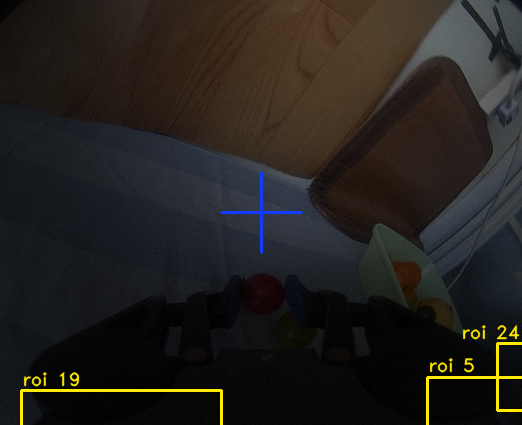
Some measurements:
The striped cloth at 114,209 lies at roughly 155 millimetres from the camera.
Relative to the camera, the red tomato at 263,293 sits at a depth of 147 millimetres.
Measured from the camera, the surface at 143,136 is 235 millimetres away.
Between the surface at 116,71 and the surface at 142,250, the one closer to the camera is the surface at 142,250.
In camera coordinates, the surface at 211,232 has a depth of 197 millimetres.
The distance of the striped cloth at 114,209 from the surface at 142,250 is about 40 millimetres.
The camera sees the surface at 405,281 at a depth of 270 millimetres.
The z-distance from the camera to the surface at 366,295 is 250 millimetres.
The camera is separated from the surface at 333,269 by 256 millimetres.
